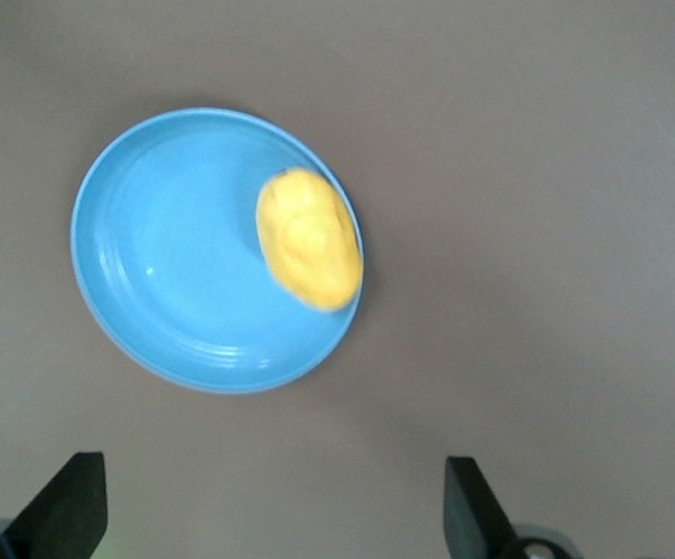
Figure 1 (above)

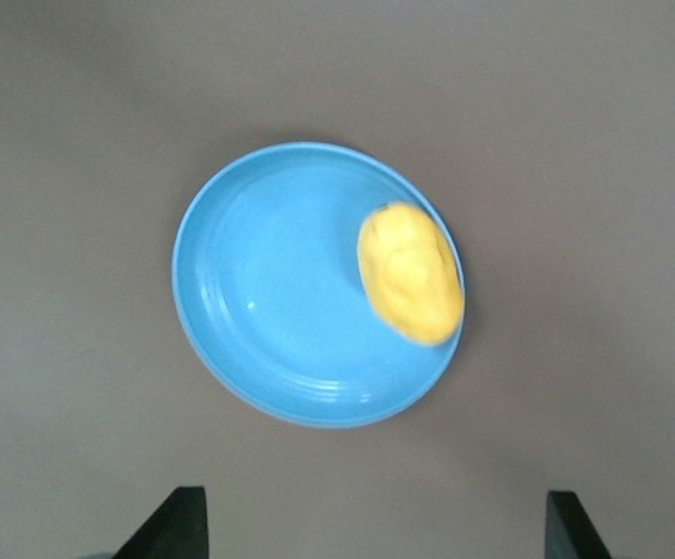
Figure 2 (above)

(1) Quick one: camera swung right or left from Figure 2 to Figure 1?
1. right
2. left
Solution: 1.
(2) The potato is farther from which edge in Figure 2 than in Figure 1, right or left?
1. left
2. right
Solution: 1.
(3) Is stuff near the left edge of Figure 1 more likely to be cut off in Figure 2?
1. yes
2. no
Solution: 2.
